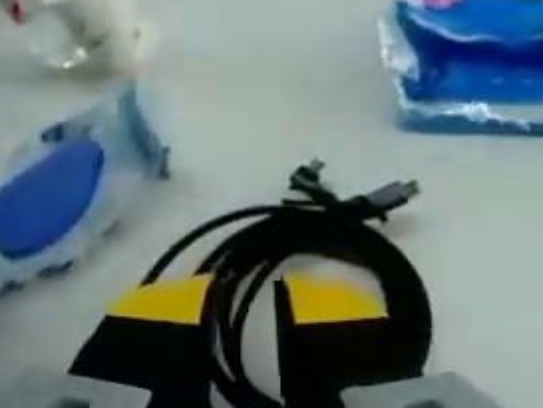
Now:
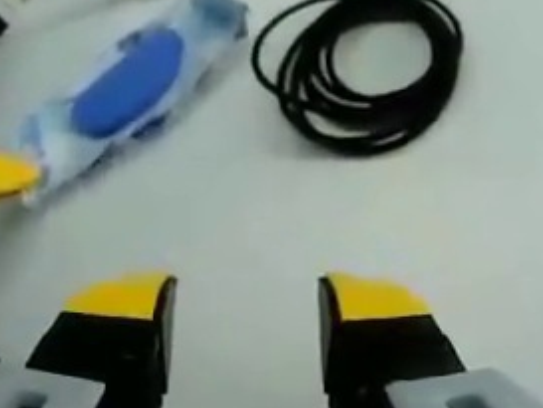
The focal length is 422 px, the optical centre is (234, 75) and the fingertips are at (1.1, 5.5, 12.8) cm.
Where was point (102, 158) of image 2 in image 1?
[8, 288]
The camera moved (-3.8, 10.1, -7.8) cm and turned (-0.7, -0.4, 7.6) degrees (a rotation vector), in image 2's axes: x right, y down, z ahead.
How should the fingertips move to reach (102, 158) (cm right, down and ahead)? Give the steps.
Same point in image 1: (8, 288)
Lens distortion: too large to triangulate
Depth ≈ 28.4 cm
Right of the camera ≈ -9.3 cm
Down from the camera ≈ 5.9 cm
From the fingertips = (right, down, depth) - fingertips = (-9.3, 5.9, 28.4) - (1.1, 5.5, 12.8) = (-10.4, 0.4, 15.6) cm
Is that point where the fingertips would close? no
